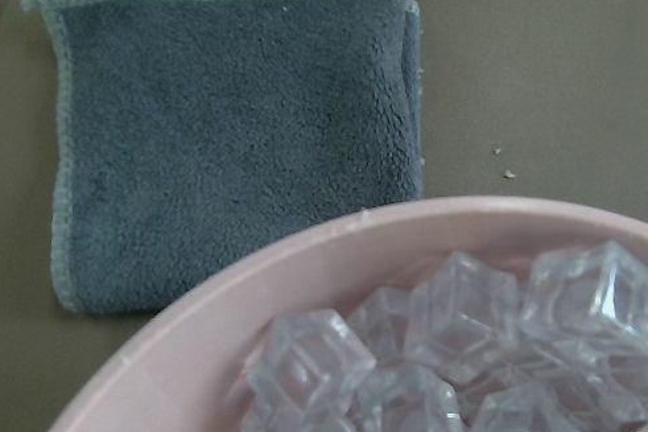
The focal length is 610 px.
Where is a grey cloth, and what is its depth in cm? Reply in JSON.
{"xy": [232, 132], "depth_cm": 21.7}
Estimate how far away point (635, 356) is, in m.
0.148
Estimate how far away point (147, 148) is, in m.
0.212
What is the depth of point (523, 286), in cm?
15.1
